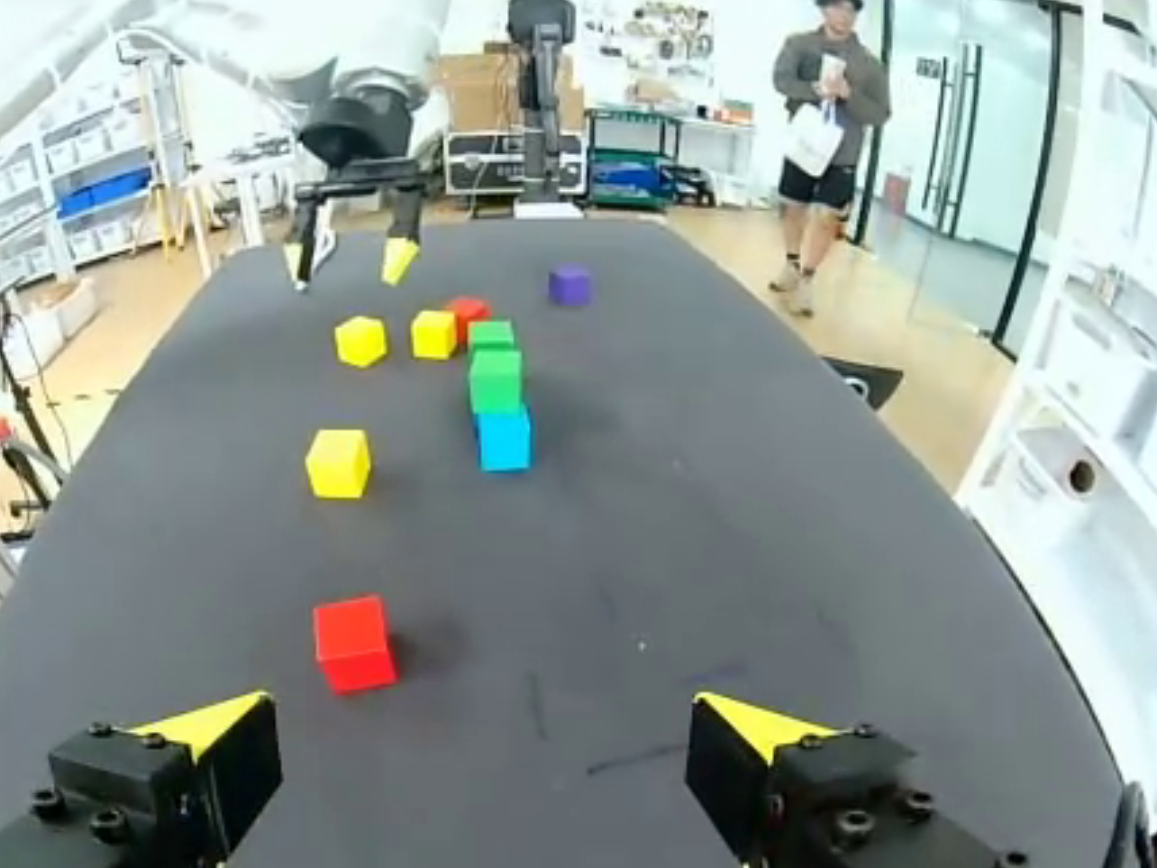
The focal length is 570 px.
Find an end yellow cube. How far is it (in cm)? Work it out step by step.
Position in the image: (339, 461)
Opposite edges: (339, 431), (339, 498)
Apparent span = 498 − 431 = 67 px
Real span ≈ 4.1 cm
Depth = focal length × real span / apparent span = 570 × 4.1 / 67 = 34.9 cm
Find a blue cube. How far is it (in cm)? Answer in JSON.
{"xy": [506, 442], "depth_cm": 34.9}
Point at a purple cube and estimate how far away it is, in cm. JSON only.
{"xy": [569, 285], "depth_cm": 54.1}
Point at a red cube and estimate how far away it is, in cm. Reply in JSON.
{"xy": [352, 642], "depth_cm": 23.2}
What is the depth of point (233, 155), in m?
2.139
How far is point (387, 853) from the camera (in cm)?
19.0
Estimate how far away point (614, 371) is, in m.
0.456
